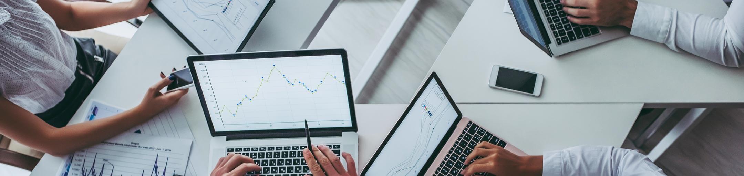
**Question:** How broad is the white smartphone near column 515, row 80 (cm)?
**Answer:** Just about 6 centimeters.

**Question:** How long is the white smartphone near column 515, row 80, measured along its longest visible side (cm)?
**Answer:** It's about 13 centimeters long.

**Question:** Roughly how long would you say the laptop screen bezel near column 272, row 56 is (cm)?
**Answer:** I'd say 33 centimeters.

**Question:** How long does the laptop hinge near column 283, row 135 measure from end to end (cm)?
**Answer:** Around 28 centimeters, longest side.

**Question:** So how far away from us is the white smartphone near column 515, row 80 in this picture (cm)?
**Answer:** Maybe 124 centimeters.

